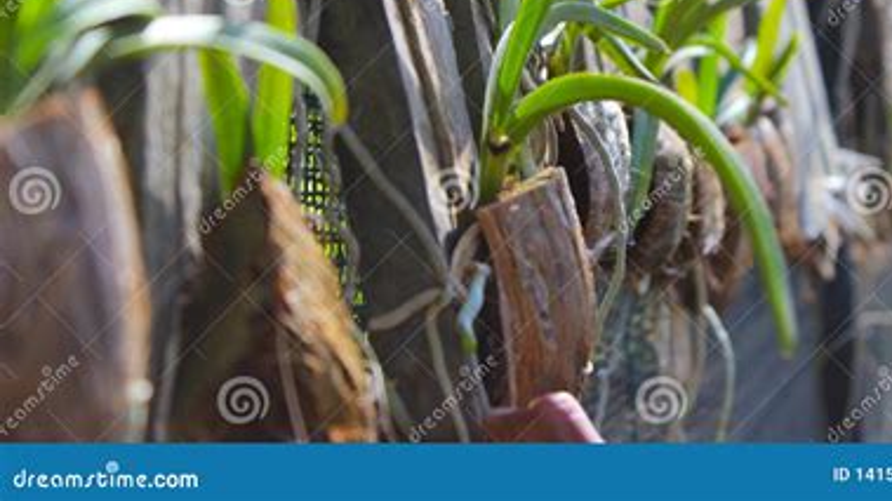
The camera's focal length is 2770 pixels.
Between the coconut husk at [269, 330] and the green leaf blade at [709, 154], the one that lies farther from the camera is the green leaf blade.
By my estimate, the spot at [307, 363] is 125 centimetres from the camera.
From where the picture was taken, the spot at [387, 52] is about 141 centimetres away.
